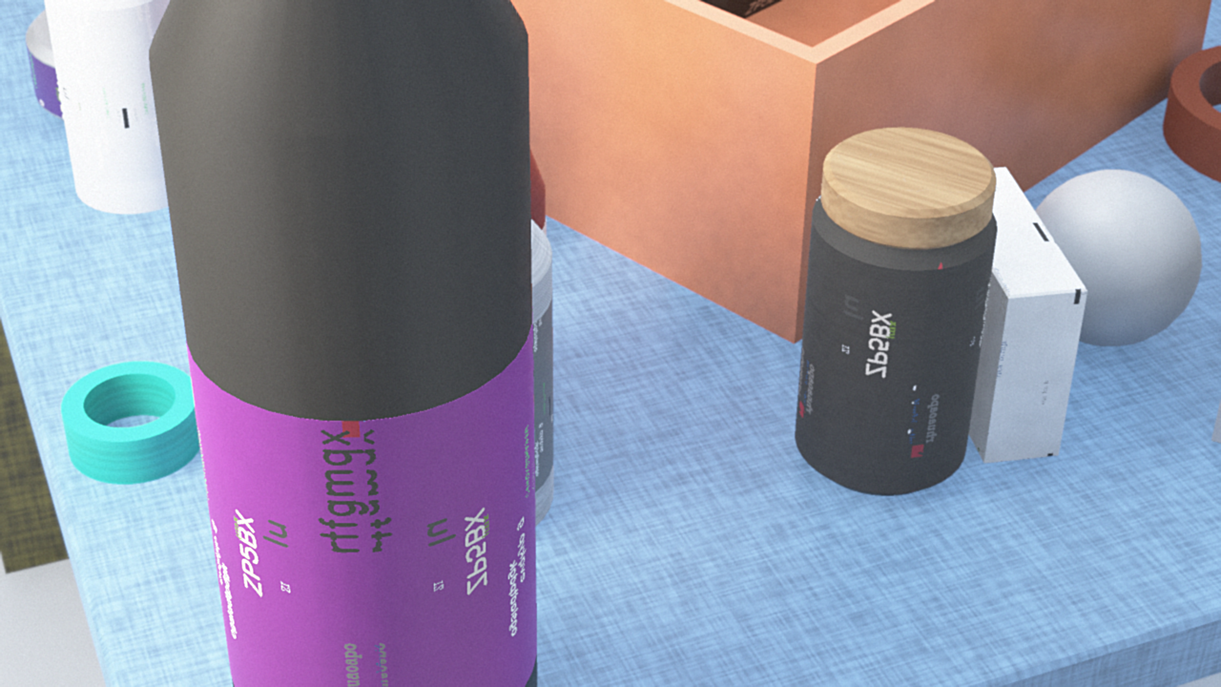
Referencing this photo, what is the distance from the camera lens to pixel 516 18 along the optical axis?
0.47m

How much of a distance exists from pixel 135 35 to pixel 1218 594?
18.11 inches

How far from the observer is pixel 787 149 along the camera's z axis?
73.8cm

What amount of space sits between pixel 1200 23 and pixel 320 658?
0.58m

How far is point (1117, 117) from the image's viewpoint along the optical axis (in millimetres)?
912

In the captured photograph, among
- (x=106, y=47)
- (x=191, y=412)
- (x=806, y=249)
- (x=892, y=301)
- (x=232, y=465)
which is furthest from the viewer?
(x=106, y=47)

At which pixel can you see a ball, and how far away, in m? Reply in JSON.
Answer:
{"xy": [1125, 253], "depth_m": 0.737}

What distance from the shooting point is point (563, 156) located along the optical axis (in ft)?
2.72

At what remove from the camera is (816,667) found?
25.10 inches

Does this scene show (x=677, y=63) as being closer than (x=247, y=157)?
No

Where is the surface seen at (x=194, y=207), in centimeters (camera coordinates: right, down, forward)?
(-9.5, -3.1, 46.6)

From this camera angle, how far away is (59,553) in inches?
62.45

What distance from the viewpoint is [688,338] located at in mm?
782

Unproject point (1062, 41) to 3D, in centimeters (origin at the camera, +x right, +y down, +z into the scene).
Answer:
(18.7, -12.5, 84.2)

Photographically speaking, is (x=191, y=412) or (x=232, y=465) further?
(x=191, y=412)

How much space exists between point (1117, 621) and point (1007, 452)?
8.5cm

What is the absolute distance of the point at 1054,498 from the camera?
706 mm

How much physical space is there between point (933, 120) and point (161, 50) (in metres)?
0.40
